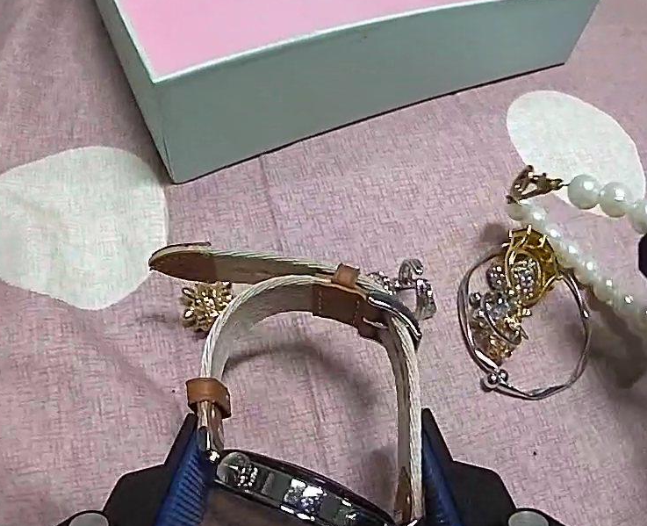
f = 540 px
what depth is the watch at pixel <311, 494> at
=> About 0.085 m.
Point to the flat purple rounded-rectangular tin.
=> I'd need a view that shows the flat purple rounded-rectangular tin, and this one doesn't.
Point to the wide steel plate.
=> This photo doesn't show any wide steel plate.
